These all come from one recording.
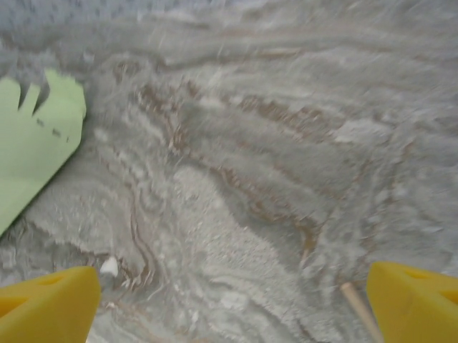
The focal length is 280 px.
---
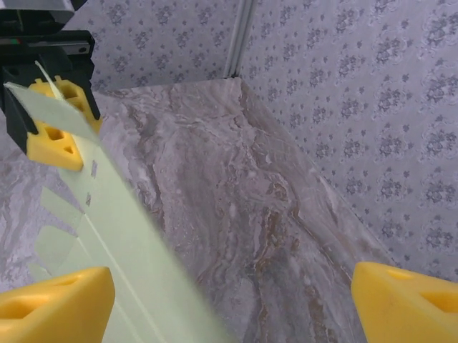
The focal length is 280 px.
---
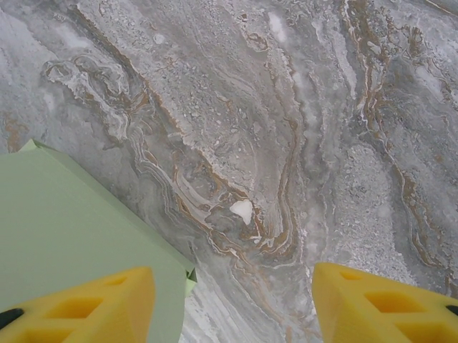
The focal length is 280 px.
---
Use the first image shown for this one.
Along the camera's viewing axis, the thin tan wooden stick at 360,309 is 22 cm out.
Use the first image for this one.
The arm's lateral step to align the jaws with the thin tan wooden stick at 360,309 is 10 cm to the right.
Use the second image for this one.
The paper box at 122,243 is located 15 cm from the end effector's fingertips.
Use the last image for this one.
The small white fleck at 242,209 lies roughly 15 cm from the fingertips.
